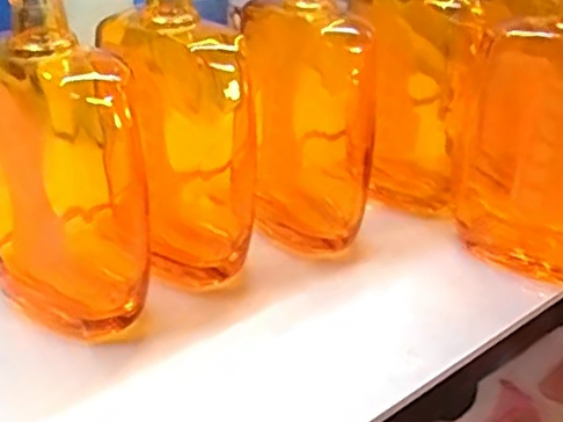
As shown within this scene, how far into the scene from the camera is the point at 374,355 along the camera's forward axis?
43.6 cm

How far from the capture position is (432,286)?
0.480 m

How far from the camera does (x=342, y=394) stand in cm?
43.0

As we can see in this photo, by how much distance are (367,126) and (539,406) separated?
0.820 feet

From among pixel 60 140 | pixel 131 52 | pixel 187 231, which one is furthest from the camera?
pixel 187 231

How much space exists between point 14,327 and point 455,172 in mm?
298

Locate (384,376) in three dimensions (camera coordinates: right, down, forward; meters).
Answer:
(0.058, 0.092, 0.431)

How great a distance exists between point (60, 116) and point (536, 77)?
0.265m

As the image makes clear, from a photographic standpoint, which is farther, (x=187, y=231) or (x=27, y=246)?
(x=187, y=231)

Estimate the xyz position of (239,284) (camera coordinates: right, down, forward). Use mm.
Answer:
(-26, 45, 468)

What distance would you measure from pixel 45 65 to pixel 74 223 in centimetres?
8.0

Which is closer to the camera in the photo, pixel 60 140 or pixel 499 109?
pixel 60 140

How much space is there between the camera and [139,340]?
438 mm

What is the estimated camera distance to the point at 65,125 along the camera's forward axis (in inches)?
14.88

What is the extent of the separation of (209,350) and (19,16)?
209mm

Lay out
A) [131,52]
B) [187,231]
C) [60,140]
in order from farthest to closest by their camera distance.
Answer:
1. [187,231]
2. [131,52]
3. [60,140]

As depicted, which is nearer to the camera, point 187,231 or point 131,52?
point 131,52

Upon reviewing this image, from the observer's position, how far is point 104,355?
0.431 metres

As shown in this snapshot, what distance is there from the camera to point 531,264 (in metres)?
0.491

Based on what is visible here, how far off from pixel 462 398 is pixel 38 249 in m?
0.315

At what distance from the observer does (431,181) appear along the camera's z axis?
544mm

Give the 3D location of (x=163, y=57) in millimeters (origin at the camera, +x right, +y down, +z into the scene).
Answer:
(-66, -87, 420)

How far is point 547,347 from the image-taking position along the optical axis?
61.9 cm
